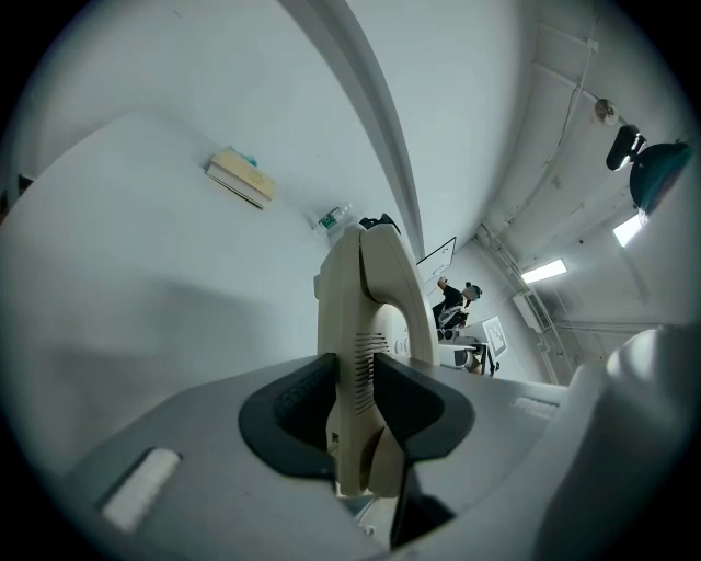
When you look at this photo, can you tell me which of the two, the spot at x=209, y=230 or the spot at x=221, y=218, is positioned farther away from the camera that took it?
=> the spot at x=221, y=218
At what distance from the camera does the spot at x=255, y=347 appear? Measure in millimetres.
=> ~239 mm
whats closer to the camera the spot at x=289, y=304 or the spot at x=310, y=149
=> the spot at x=289, y=304
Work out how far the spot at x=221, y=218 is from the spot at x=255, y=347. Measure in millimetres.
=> ~312 mm
